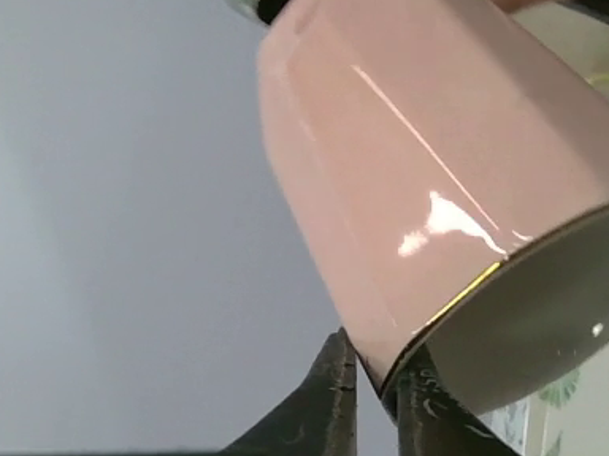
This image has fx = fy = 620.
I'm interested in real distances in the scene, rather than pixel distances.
pixel (432, 312) / pixel (600, 412) distance: 42.0 cm
camera depth of pixel (252, 447): 8.2 cm
sensor-to-pixel (432, 312) distance: 11.7 cm
pixel (327, 51) camera distance: 15.1 cm
pixel (327, 171) camera distance: 14.4 cm
point-to-point distance pixel (327, 171)–pixel (363, 59): 2.7 cm
further back: pixel (316, 167) or pixel (600, 412): Pixel (600, 412)
pixel (363, 59) distance from lens: 14.4 cm
